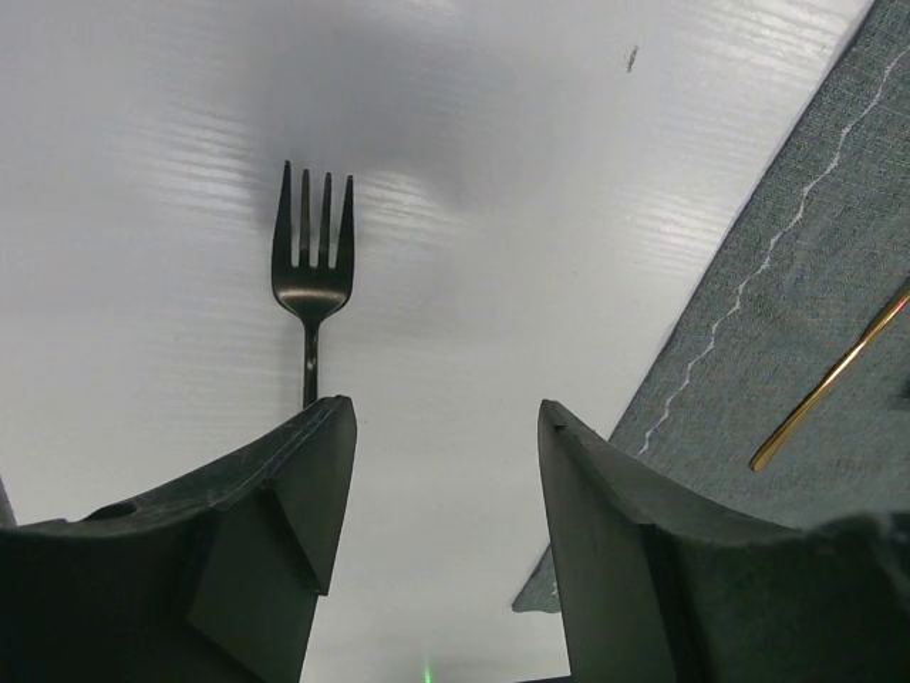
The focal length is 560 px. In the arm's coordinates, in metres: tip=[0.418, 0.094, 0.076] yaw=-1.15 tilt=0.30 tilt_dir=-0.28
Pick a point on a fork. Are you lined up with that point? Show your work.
Fork: pixel (314, 292)
Where the gripper would land: (415, 284)
Error right in the picture ≈ -0.035 m
Error up in the picture ≈ 0.003 m
Picture right, in the arm's axes = (cos(yaw), sin(yaw)) = (cos(-1.15), sin(-1.15)) = (0.408, -0.913)
Picture up, in the arm's axes = (-sin(yaw), cos(yaw)) = (0.913, 0.408)
Move = error right × picture right + error up × picture up = -0.035 × (0.408, -0.913) + 0.003 × (0.913, 0.408) = (-0.012, 0.033) m
New position = tip + move = (0.418, 0.094) + (-0.012, 0.033) = (0.406, 0.127) m
Distance to move = √((-0.012)² + 0.033²) = 0.035 m
Lined up (within 0.02 m)? 0.035 ≥ 0.02, so no
